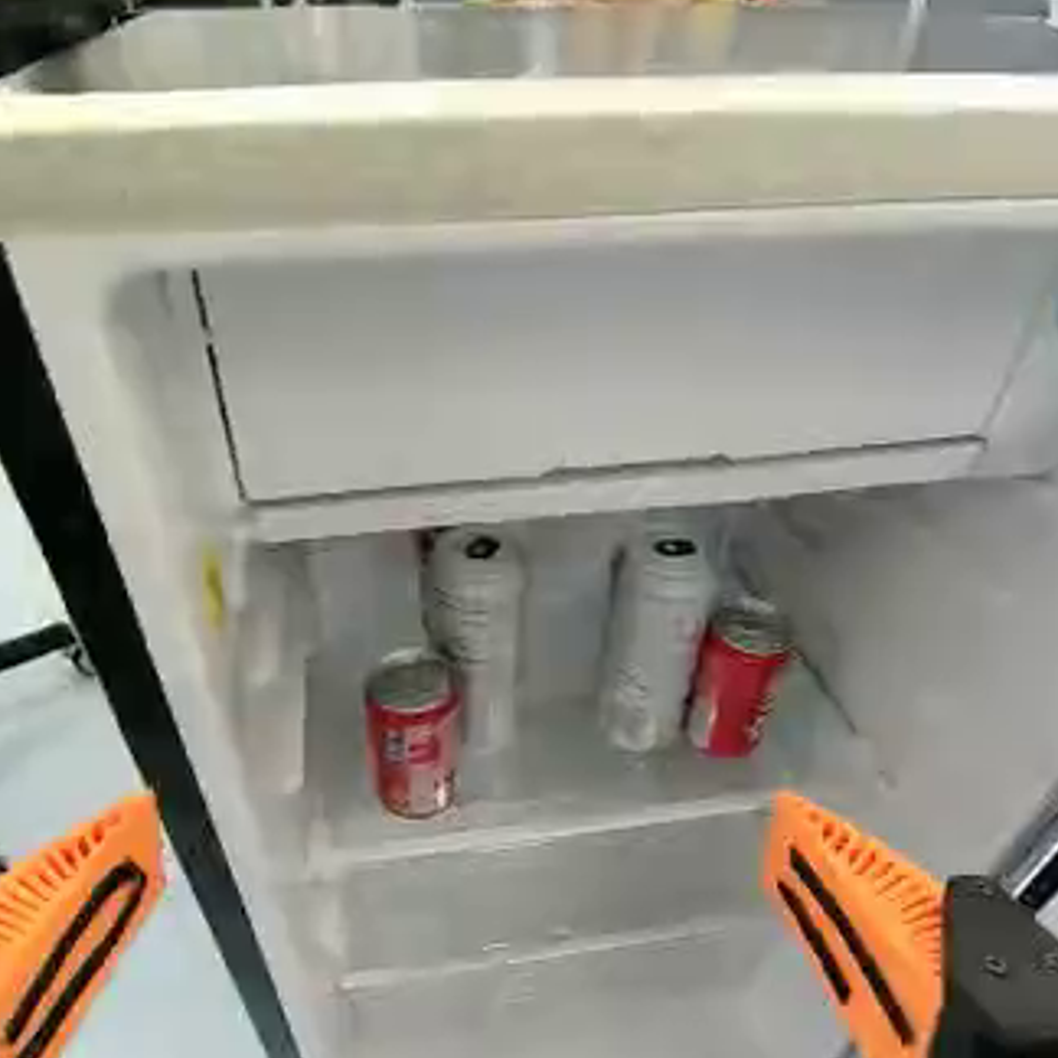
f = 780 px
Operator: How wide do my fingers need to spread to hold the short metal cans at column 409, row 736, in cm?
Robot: 5.5
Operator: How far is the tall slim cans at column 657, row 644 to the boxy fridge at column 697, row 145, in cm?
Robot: 33.7
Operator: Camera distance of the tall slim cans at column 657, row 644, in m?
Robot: 0.488
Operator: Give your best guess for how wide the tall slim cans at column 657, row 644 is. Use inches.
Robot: 2.1
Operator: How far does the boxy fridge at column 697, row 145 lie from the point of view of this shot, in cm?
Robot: 17.8
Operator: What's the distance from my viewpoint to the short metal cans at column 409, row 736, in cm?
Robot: 46.1
